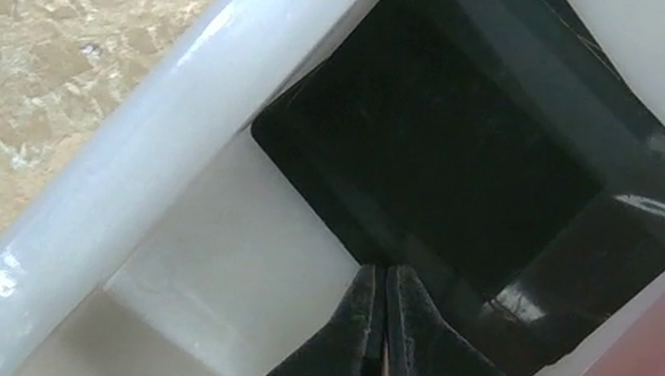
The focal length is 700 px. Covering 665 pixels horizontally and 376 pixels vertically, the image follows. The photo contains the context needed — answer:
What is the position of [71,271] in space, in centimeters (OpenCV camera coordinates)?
(-4.3, 1.4, 11.9)

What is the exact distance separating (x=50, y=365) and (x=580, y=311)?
11.5 cm

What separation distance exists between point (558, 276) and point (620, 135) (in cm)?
3.2

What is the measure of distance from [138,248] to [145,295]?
0.01 metres

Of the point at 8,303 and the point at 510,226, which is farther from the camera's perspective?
the point at 510,226

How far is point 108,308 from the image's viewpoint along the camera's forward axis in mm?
154

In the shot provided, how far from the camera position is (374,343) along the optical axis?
0.322ft

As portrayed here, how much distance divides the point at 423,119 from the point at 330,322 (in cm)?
5.4

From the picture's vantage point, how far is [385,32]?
14.2cm

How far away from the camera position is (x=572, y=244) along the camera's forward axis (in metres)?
0.14

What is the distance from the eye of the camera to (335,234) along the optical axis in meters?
0.15

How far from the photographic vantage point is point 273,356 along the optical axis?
0.523 ft

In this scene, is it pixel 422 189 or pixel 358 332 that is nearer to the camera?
pixel 358 332

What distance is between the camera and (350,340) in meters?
0.10

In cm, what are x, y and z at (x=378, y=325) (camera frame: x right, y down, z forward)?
(0.7, 2.1, 10.6)

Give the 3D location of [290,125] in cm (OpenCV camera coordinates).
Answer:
(-0.8, -1.3, 14.6)

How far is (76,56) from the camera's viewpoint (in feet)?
0.48

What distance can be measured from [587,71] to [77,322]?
120mm

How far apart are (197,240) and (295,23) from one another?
2.32 inches

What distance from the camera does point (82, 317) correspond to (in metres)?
0.15

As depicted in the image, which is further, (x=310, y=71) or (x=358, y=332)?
(x=310, y=71)
